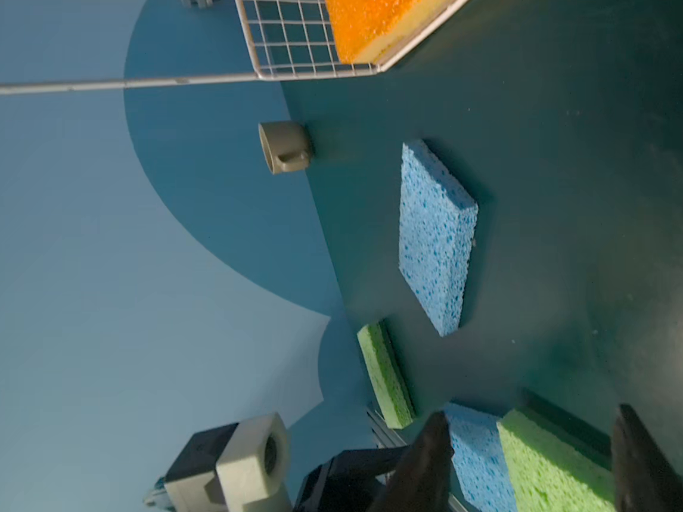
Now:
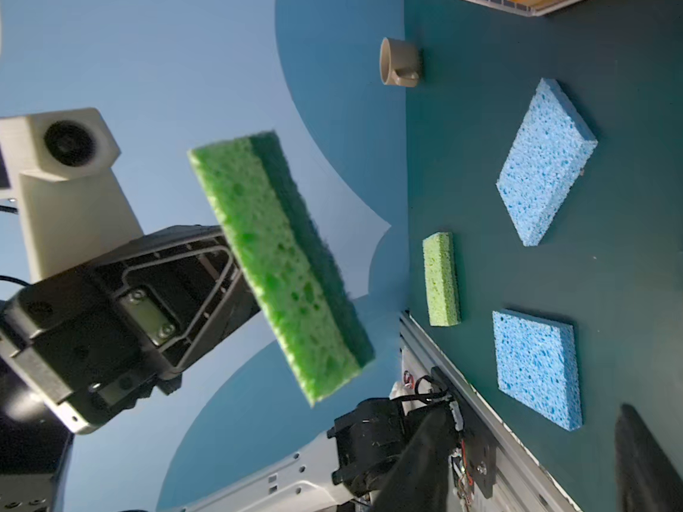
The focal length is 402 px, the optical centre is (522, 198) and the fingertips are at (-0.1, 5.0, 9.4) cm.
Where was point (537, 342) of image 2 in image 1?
[483, 447]
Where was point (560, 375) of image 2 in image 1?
[512, 485]
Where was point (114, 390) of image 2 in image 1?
out of view
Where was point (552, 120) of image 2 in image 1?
[424, 190]
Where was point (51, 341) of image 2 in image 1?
out of view
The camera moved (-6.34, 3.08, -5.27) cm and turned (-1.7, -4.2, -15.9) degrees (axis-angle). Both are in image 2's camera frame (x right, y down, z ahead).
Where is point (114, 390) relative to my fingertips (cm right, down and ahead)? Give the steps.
Match in image 1: out of view, so can't triangulate
Depth by eye ≈ 18.9 cm
Right of the camera ≈ -19.2 cm
Down from the camera ≈ 8.5 cm
From the fingertips = (right, down, depth) - fingertips = (-19.2, 8.5, 18.9) - (-0.1, 5.0, 9.4) = (-19.1, 3.5, 9.5) cm
Between the fingers? no
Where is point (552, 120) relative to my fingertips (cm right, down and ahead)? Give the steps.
Match in image 1: (424, 190)
Lens distortion: small
With the camera's turn undone = (424, 190) rotated by (1.7, 4.2, 15.9) degrees = (462, 156)
Shift in x = 462 - 552 = -90 px
Pixels from centre = 462 - 522 = -60 px
Depth = (focal length · move right - pixels from centre · move ahead) / shift = (402 · (-6.34) - (-60) · (-5.27)) / (-90) = (-2548.68 - 316.2) / (-90) = -2864.88 / (-90) = 31.8 cm
Right of the camera ≈ 2.3 cm
Down from the camera ≈ -5.8 cm
From the fingertips = (right, down, depth) - fingertips = (2.3, -5.8, 31.8) - (-0.1, 5.0, 9.4) = (2.4, -10.8, 22.4) cm
Between the fingers? no
